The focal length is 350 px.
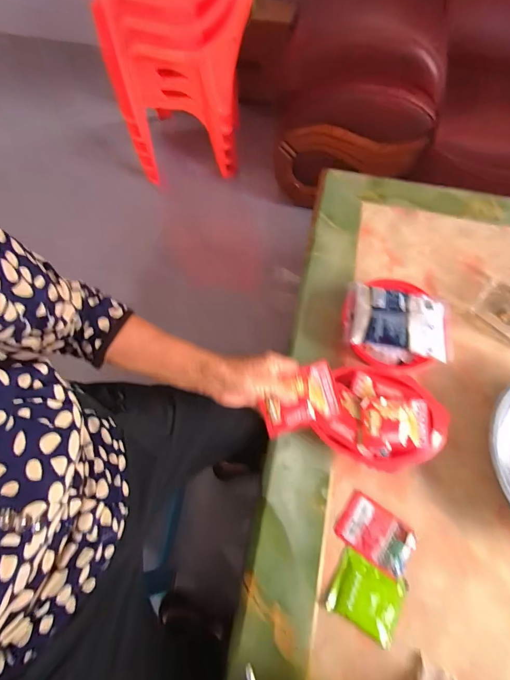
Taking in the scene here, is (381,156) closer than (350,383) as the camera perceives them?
No

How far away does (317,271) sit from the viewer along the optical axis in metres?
0.697

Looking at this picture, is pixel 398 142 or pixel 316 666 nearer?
pixel 316 666

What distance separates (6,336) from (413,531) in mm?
556

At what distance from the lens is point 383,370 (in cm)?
56.7

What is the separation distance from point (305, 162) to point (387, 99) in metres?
0.304

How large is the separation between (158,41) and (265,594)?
4.531 ft

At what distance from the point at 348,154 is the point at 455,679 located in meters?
1.233

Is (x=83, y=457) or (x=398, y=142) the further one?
(x=398, y=142)

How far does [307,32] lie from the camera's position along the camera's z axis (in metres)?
1.374

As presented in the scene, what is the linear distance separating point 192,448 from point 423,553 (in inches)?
14.29

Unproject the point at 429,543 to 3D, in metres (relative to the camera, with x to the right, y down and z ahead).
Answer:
(0.251, 0.292, 0.520)

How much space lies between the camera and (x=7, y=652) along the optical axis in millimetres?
327

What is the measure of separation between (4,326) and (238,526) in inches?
33.64

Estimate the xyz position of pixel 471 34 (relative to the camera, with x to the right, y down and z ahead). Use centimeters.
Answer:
(83.6, -118.0, 131.4)

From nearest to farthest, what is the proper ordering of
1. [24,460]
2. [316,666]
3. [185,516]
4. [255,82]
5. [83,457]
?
1. [24,460]
2. [83,457]
3. [316,666]
4. [185,516]
5. [255,82]

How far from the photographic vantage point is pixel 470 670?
44.9 cm

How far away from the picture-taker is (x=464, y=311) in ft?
2.174

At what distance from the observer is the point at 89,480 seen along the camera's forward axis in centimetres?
37.3

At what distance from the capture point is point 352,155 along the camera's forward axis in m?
1.137

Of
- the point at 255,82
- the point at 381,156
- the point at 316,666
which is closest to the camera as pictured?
the point at 316,666

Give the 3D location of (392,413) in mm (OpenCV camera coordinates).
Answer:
(202, 107, 522)

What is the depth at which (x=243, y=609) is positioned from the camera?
0.480 metres
